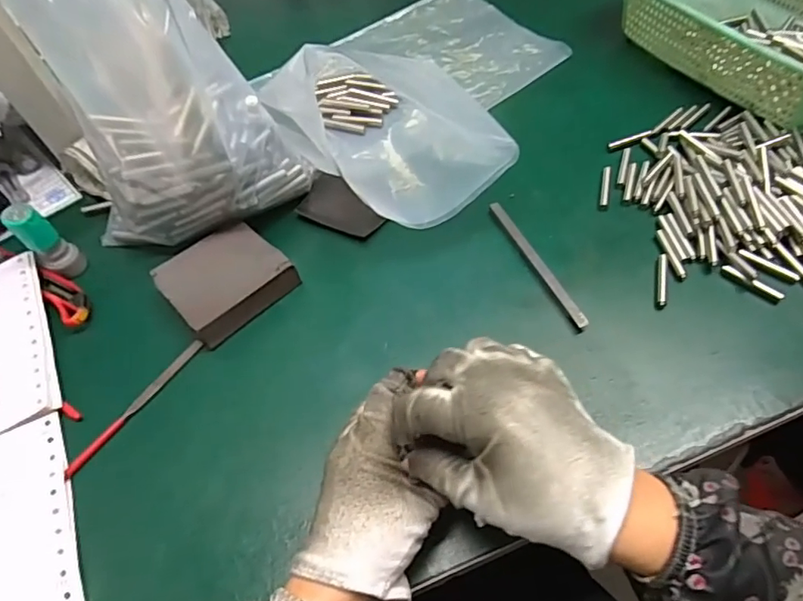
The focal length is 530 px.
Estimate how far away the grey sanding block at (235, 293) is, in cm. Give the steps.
Edge pixels: (182, 318), (276, 247)
Physical size ≈ 8.8 cm
Apparent size = √((276 - 182)² + (318 - 247)²) = 118 px
Distance = focal length · physical size / apparent size = 530 · 8.8 / 118 = 39.5 cm
